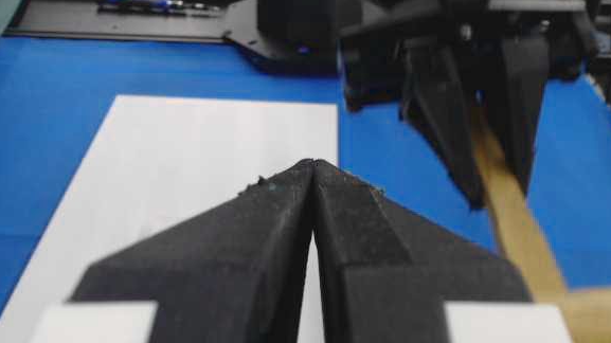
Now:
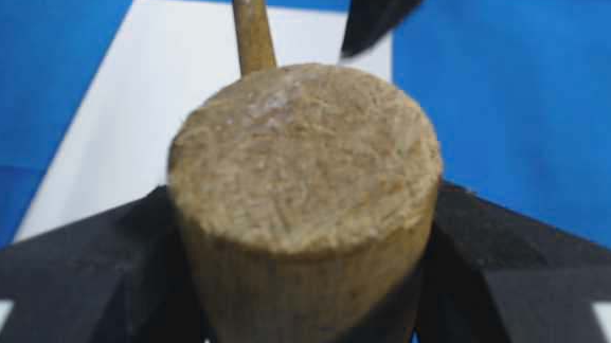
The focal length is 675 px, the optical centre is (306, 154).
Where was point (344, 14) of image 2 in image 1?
[300, 103]
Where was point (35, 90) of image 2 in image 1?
[29, 174]
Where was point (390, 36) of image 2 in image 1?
[337, 118]
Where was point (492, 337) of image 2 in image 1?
on the gripper
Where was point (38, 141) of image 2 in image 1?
[33, 214]
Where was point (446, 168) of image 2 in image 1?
hidden
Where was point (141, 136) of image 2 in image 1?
[124, 205]
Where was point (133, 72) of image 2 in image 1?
[116, 155]
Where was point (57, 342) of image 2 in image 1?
on the gripper
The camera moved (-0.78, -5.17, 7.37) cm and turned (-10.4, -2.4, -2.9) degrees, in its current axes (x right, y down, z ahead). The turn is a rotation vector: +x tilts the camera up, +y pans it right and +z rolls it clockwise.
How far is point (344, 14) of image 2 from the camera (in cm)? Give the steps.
Match in image 1: (300, 103)
Lens distortion: small
With the camera's turn undone = (300, 103) rotated by (10.4, 2.4, 2.9) degrees = (334, -23)
Parallax in y = -23 - 14 = -37 px
Pixels from centre = -23 - 154 = -177 px
Depth = (focal length * move down - pixels from centre * move ahead) / parallax = (675 * (-5.17) - (-177) * 7.37) / (-37) = (-3489.75 - (-1304.49)) / (-37) = -2185.26 / (-37) = 59.1 cm
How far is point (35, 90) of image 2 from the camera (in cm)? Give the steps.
Match in image 1: (29, 174)
Lens distortion: small
With the camera's turn undone = (29, 174) rotated by (10.4, 2.4, 2.9) degrees = (61, 38)
Parallax in y = 38 - 90 = -52 px
Pixels from centre = 38 - 154 = -116 px
Depth = (focal length * move down - pixels from centre * move ahead) / parallax = (675 * (-5.17) - (-116) * 7.37) / (-52) = (-3489.75 - (-854.92)) / (-52) = -2634.83 / (-52) = 50.7 cm
